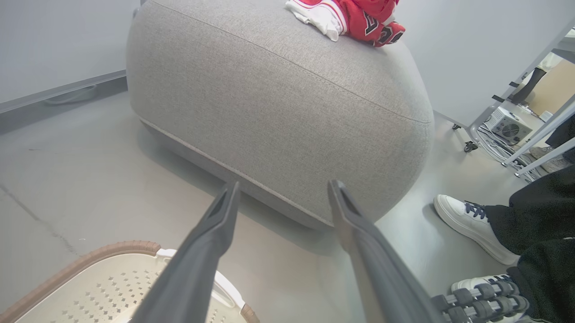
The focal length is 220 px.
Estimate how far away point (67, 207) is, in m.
0.361
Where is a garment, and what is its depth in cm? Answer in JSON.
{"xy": [358, 18], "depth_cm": 35.8}
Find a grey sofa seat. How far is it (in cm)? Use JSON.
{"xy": [290, 109], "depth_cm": 29.7}
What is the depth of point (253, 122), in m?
0.324
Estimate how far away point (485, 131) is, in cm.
153.0
